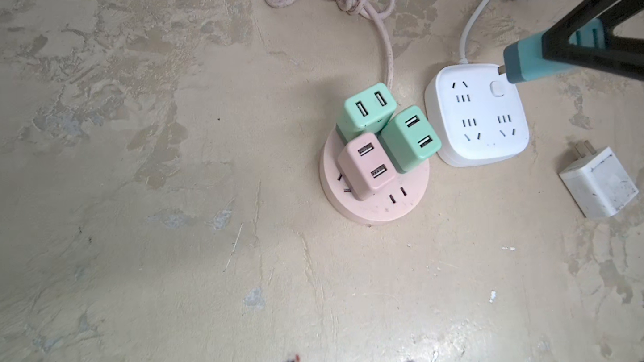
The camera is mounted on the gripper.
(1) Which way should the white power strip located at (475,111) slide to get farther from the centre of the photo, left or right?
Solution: right
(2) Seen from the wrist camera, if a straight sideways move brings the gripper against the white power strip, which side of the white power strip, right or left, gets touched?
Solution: left
